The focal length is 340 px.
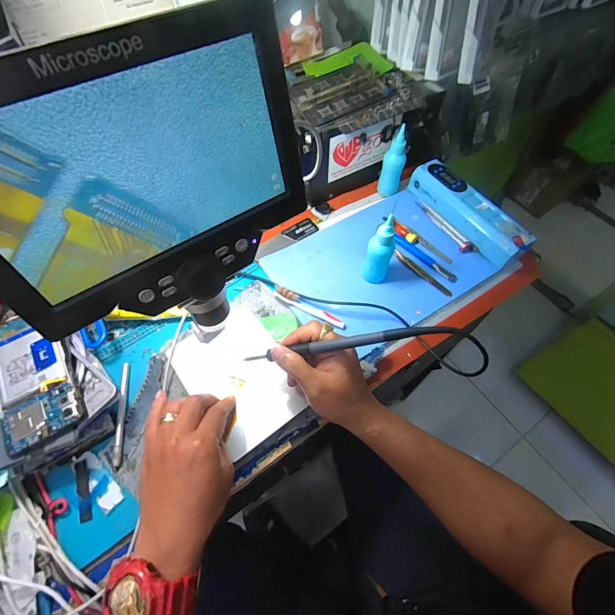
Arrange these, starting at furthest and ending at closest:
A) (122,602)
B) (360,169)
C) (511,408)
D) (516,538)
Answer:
(511,408) > (360,169) > (516,538) > (122,602)

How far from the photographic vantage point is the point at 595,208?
171.3 cm

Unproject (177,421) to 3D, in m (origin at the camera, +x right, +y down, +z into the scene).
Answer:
(-0.127, 0.112, 0.329)

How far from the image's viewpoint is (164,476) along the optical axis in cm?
29.9

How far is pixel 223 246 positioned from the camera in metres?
0.225

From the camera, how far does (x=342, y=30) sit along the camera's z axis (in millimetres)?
598

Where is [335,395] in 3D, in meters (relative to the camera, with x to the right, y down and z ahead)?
(0.029, 0.091, 0.349)

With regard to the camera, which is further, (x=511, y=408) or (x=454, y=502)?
(x=511, y=408)

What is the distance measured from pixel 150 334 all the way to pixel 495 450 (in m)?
1.322

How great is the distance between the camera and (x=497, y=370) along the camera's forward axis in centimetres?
122.7

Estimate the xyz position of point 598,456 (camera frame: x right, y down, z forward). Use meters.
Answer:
(0.955, 0.489, 1.105)

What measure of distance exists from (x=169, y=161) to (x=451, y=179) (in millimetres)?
490

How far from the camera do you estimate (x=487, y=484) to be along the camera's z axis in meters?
0.363

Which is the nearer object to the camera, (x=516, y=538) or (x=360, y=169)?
(x=516, y=538)

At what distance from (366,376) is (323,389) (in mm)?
101

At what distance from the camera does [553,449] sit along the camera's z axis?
1.140m

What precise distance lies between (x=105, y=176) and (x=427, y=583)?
59.4 centimetres

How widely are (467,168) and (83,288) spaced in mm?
1603

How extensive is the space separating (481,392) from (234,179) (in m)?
1.286

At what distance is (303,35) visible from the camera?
1.632 feet

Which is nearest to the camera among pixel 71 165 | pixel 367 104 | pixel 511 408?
pixel 71 165

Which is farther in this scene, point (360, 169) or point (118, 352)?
point (360, 169)

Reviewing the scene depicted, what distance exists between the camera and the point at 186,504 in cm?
29.1
